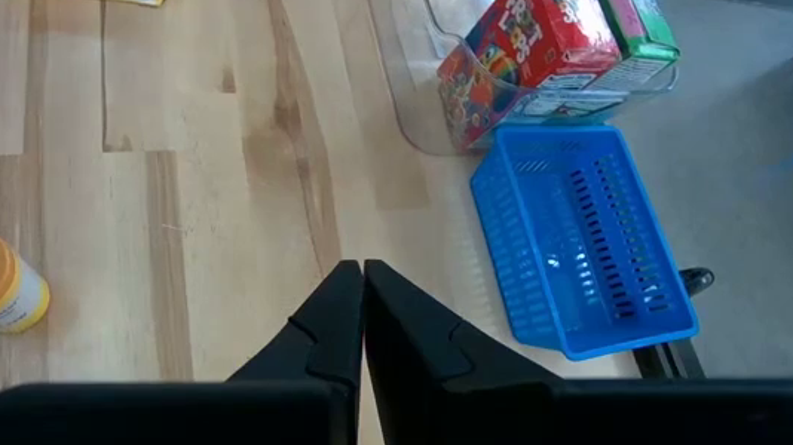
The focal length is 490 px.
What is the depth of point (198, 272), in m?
0.29
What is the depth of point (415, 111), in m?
0.38
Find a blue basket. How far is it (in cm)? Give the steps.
Position in the image: (597, 303)
Edge pixels: (493, 260), (653, 215)
Span in the image = √((653 − 493)² + (260 − 215)²) = 166 px
Actual span ≈ 11.5 cm
Depth = focal length × actual span / span in the image = 490 × 11.5 / 166 = 33.9 cm
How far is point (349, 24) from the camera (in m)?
0.40
